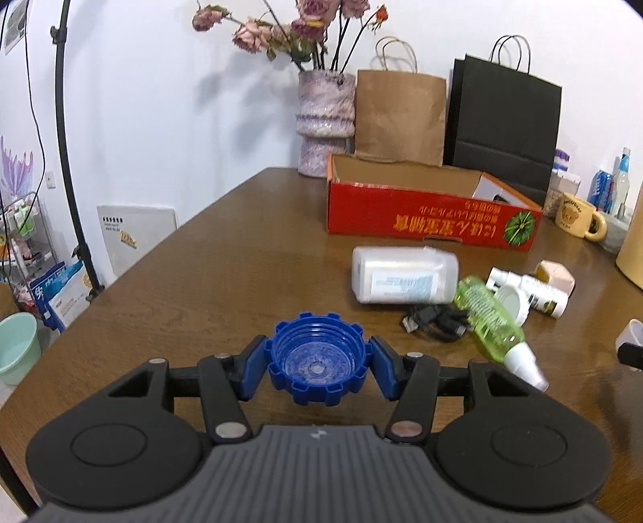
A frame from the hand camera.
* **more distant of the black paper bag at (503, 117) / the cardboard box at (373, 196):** The black paper bag.
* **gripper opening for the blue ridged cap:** 49 mm.
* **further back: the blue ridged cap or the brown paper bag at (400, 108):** The brown paper bag.
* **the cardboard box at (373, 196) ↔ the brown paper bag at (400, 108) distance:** 364 mm.
